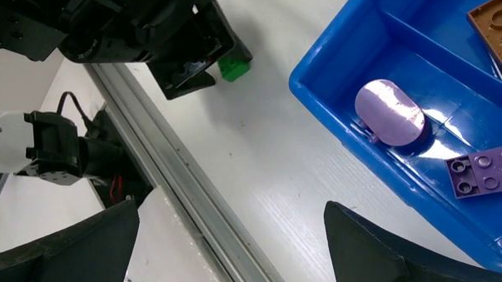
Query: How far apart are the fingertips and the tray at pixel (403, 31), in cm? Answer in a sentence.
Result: The tray at pixel (403, 31) lies roughly 21.6 centimeters from the fingertips.
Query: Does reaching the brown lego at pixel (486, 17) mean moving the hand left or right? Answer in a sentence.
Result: Compared with the jaws, the brown lego at pixel (486, 17) is off to the right.
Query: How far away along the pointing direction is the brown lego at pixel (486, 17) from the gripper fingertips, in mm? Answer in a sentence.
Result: The axial distance from the jaws to the brown lego at pixel (486, 17) is 161 millimeters.
